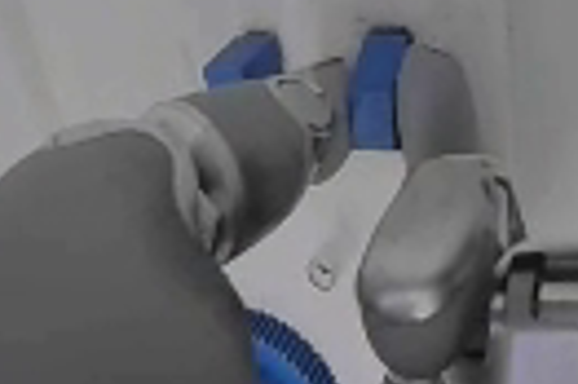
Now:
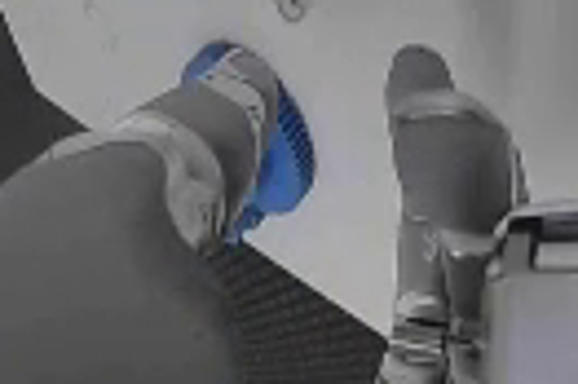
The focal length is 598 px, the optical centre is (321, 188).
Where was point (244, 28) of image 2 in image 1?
[270, 299]
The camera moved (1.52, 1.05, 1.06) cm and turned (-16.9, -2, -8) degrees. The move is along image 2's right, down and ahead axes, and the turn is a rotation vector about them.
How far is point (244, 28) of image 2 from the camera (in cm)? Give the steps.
Match in image 1: (270, 299)
Lens distortion: too large to triangulate
Depth by eye ≈ 19.8 cm
